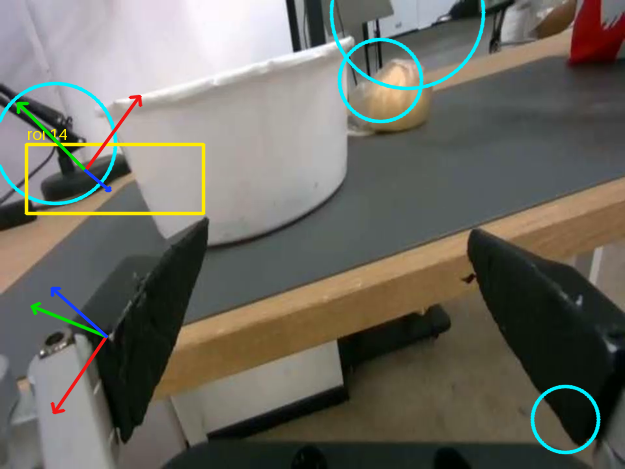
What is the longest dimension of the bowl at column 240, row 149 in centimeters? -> Roughly 18.0 cm
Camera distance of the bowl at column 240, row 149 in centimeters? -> Roughly 23.0 cm
